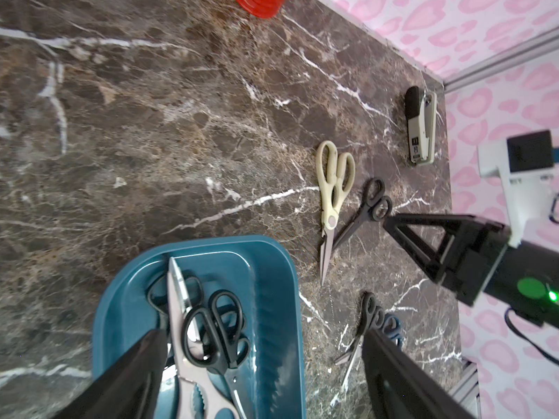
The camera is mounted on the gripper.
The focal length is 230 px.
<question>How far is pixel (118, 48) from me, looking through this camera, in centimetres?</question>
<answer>20.6 cm</answer>
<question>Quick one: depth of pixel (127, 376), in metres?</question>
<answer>0.065 m</answer>
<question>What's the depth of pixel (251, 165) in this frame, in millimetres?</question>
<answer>284 mm</answer>
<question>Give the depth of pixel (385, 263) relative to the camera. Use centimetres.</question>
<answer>44.4 cm</answer>
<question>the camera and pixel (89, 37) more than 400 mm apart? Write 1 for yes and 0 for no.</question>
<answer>0</answer>
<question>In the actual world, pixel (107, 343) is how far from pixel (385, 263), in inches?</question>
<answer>16.7 in</answer>
